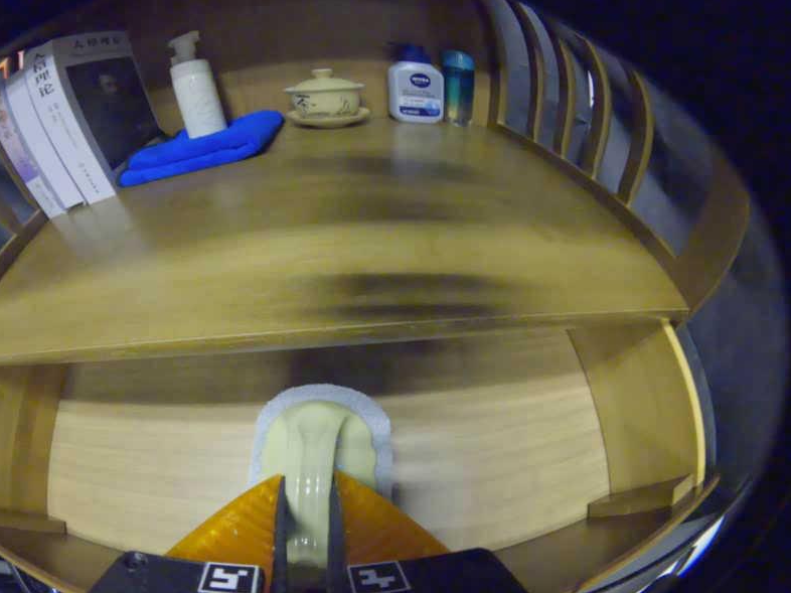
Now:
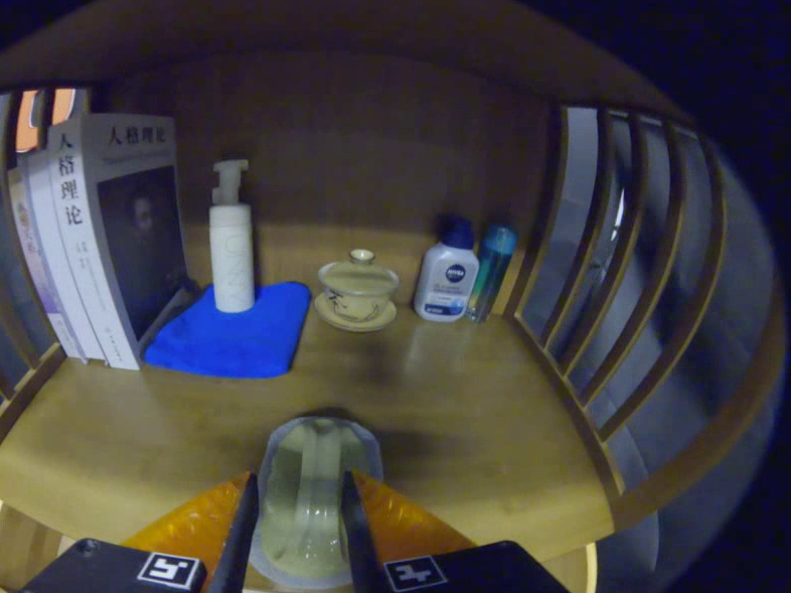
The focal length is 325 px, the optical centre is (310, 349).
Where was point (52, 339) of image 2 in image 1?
[33, 208]
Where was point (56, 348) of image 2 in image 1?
[37, 214]
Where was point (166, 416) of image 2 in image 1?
[142, 212]
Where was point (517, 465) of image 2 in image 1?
[538, 209]
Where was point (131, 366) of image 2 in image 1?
[108, 194]
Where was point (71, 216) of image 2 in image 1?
[44, 91]
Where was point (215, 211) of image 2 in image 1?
[175, 69]
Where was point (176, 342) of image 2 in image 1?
[150, 160]
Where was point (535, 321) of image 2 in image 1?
[517, 122]
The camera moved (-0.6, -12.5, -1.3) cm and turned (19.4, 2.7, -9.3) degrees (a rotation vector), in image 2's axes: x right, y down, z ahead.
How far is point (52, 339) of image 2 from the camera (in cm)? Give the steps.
Same point in image 1: (33, 208)
Lens distortion: too large to triangulate
Depth by eye ≈ 26.1 cm
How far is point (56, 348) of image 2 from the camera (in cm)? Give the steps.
Same point in image 1: (37, 214)
Lens distortion: too large to triangulate
Depth by eye ≈ 26.3 cm
